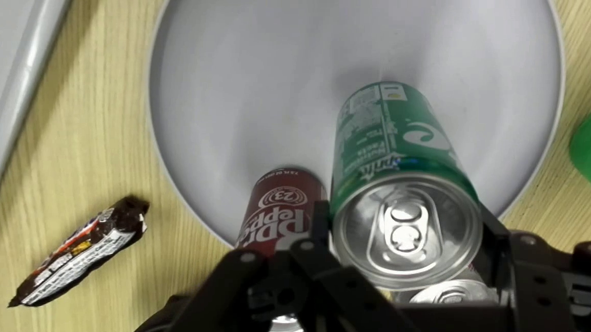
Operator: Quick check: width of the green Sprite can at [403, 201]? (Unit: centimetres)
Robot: Approx. 5.2 cm
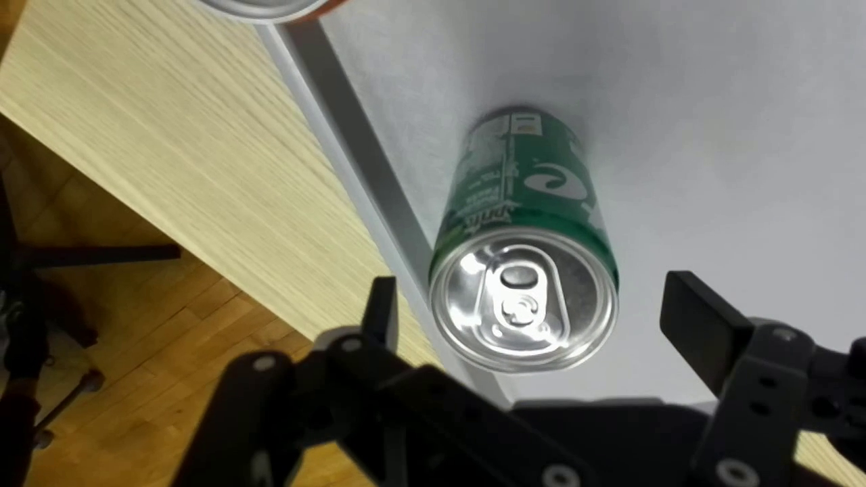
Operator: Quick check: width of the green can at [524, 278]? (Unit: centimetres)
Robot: Approx. 4.9 cm
